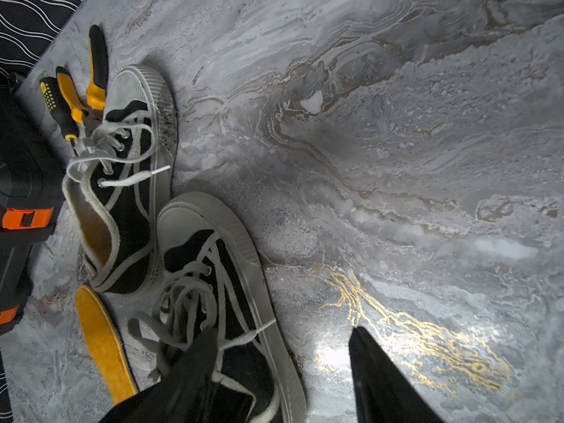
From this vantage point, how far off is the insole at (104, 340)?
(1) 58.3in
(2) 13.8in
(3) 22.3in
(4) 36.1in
2
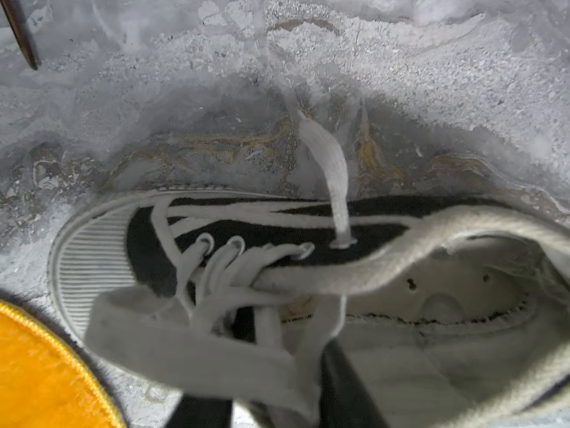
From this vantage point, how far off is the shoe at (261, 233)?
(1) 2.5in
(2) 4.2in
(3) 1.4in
2
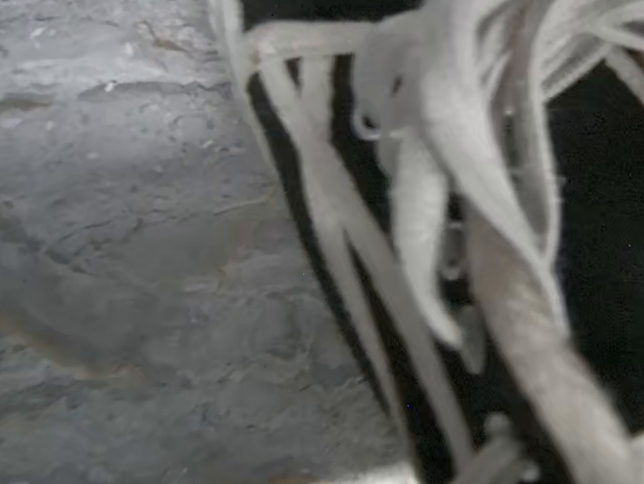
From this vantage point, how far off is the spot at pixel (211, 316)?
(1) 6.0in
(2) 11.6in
1
